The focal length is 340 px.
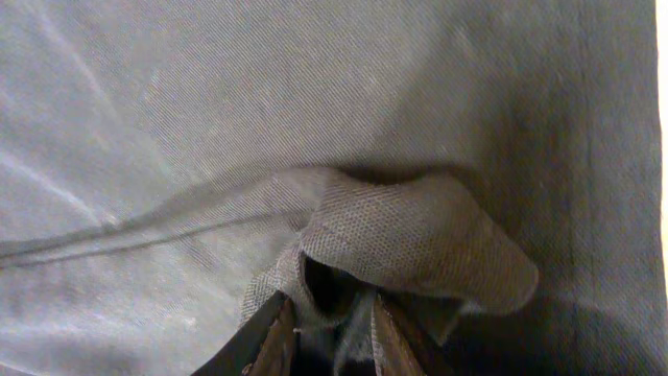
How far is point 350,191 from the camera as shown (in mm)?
92

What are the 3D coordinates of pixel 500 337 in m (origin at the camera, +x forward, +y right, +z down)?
(0.102, 0.052, 0.046)

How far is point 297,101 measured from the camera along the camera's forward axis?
0.106m

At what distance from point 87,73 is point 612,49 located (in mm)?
170

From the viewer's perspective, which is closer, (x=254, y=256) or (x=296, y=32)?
(x=296, y=32)

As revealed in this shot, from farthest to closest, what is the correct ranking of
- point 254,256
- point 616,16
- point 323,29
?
point 254,256, point 323,29, point 616,16

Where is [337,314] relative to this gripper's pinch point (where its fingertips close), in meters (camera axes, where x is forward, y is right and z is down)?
(0.005, 0.002, 0.003)

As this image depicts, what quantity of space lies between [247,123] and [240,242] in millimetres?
43

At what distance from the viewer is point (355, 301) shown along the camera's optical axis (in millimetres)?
103

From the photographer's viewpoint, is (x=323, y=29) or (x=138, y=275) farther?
(x=138, y=275)

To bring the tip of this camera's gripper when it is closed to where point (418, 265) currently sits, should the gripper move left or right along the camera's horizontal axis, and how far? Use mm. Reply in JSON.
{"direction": "right", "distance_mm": 22}

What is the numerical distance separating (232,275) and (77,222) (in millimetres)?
84

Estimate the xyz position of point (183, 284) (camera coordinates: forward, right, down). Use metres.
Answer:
(0.137, -0.060, 0.040)

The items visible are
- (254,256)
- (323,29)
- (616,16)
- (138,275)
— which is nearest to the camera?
(616,16)

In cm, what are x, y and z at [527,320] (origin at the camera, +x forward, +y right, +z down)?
(9.9, 5.8, 3.9)

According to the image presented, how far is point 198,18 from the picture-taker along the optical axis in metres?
0.110

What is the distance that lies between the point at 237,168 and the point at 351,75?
5.1 centimetres

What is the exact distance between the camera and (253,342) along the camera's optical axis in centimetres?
6.4

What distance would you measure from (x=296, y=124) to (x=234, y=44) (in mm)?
33

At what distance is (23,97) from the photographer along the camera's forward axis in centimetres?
14.5

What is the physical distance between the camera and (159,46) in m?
0.118

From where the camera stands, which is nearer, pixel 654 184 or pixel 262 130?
pixel 654 184

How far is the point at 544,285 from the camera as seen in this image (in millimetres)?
95

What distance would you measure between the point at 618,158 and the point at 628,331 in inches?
1.89

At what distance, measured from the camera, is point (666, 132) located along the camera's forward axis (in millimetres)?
79

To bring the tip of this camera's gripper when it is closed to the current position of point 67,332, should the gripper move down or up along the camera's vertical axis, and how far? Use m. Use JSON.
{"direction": "down", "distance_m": 0.036}

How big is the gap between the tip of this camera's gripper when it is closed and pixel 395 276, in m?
0.022
